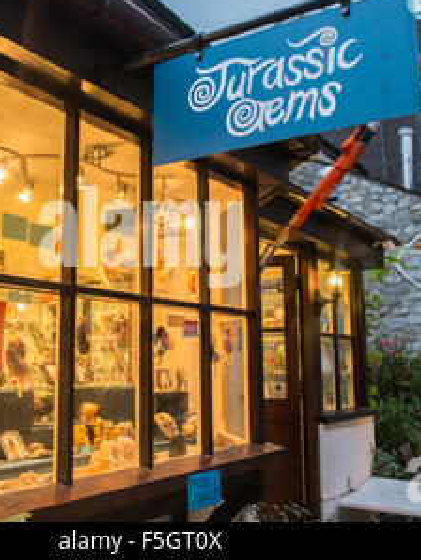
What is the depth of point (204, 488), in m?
3.102
